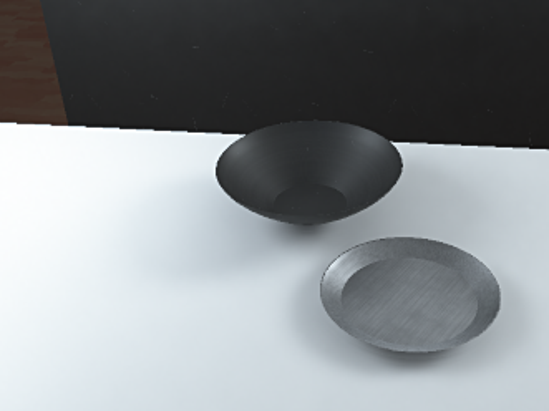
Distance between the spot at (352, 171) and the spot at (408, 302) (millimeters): 245 mm
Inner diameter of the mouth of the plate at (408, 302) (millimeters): 184 mm
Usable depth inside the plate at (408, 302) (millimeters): 13 mm
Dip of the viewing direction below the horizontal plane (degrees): 33°
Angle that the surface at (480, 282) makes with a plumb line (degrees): 61°
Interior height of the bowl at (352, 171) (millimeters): 58 mm
